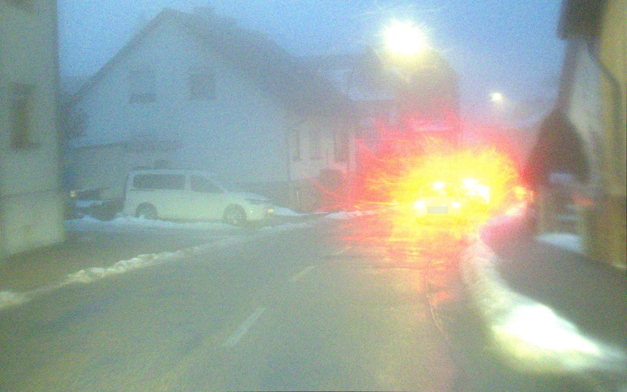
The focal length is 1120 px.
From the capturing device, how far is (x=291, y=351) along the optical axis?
10.0 metres

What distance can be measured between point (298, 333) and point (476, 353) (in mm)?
2002

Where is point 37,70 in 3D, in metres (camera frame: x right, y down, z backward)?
(-5.45, -2.40, -22.28)

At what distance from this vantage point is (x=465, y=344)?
10.7m

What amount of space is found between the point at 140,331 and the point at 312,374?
9.65 ft

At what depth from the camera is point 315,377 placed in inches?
348

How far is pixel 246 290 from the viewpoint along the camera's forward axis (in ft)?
51.9

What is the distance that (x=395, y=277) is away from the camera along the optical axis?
1743 cm

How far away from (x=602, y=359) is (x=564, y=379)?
642 millimetres

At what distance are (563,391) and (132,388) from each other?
3234 mm

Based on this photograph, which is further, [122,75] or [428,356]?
[122,75]

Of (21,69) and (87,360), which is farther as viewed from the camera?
(21,69)

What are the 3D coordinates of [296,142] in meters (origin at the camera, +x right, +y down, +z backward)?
(-0.62, -2.03, -46.52)

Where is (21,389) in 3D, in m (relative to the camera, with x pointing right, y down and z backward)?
(-2.15, 1.45, -8.29)

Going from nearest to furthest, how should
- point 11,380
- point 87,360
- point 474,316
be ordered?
point 11,380 → point 87,360 → point 474,316

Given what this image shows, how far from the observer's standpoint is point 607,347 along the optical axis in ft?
32.2

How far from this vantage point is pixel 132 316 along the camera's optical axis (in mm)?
12588

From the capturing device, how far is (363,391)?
8211mm

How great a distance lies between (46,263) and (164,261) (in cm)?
236

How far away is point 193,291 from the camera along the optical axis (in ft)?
51.4

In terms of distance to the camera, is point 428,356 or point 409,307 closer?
point 428,356

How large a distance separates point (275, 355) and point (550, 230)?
1741 cm

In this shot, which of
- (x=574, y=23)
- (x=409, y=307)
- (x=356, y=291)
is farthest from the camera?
(x=574, y=23)
